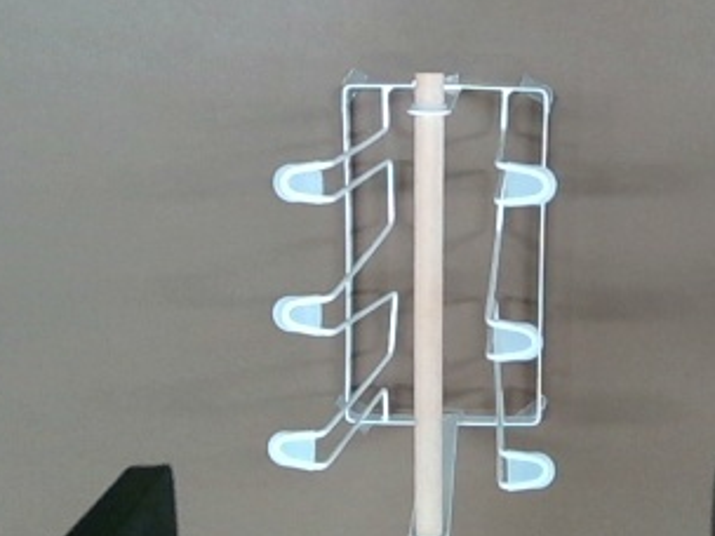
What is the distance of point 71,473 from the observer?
0.687 metres

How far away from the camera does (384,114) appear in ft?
1.932

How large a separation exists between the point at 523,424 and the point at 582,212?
15.0cm

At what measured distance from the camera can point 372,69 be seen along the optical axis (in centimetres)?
58.8

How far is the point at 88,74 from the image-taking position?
2.024ft

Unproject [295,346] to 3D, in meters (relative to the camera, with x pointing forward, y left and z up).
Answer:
(0.641, 0.040, -0.052)

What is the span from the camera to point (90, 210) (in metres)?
0.639

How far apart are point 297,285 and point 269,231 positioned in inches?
1.61

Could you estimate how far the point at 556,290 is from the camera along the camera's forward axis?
604mm

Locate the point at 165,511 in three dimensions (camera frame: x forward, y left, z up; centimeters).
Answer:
(15.7, 3.0, -3.9)

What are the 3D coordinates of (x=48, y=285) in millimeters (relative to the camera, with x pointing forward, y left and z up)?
(656, 205, -10)

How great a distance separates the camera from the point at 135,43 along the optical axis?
23.92 inches

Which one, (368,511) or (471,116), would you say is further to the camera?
(368,511)

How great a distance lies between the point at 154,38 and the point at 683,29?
34.2 cm

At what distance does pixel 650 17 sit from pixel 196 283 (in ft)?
1.143

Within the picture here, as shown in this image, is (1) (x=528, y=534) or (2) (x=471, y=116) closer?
(2) (x=471, y=116)

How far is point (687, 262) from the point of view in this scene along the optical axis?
58.6cm

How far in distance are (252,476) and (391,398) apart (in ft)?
0.373

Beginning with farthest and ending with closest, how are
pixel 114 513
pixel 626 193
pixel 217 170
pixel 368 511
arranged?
pixel 368 511 → pixel 217 170 → pixel 626 193 → pixel 114 513

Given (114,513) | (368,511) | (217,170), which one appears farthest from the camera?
(368,511)

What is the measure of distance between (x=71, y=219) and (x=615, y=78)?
37.2 cm

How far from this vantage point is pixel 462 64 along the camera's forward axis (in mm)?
578

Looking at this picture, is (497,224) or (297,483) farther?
(297,483)
